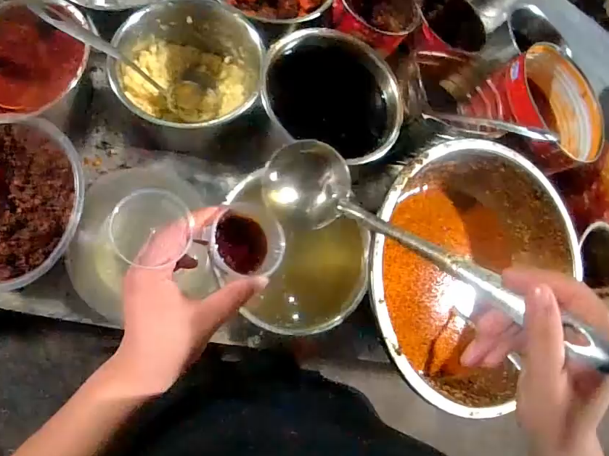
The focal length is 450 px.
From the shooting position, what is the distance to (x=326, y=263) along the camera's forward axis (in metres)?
0.522

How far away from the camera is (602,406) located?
19.6 centimetres

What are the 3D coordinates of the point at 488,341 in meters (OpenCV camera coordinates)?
(0.106, 0.061, 0.233)

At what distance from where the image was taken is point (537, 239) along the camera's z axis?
54.0 centimetres

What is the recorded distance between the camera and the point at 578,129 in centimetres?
54.0

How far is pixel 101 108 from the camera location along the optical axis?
486 millimetres

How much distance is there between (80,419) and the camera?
0.895 ft

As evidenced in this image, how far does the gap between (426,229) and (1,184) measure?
1.550ft

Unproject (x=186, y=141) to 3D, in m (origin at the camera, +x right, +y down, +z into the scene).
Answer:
(-0.133, -0.102, 0.499)

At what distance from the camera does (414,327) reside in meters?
0.508

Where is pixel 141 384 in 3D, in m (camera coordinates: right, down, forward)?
(-0.112, 0.109, 0.282)

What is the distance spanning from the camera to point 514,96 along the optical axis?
0.491 meters

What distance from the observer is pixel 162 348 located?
0.940ft
